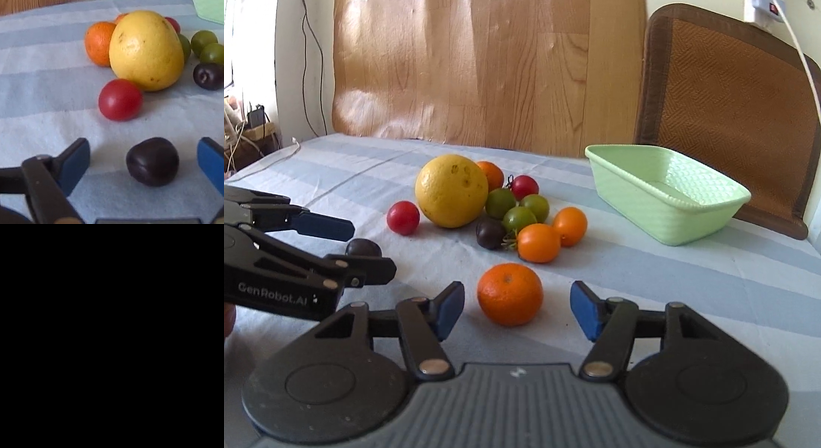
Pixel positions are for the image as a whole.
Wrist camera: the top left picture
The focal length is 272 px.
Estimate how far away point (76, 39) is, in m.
0.299
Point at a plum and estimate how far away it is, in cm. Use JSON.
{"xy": [152, 166], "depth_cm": 13.7}
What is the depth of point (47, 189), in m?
0.074
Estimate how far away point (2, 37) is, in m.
0.309
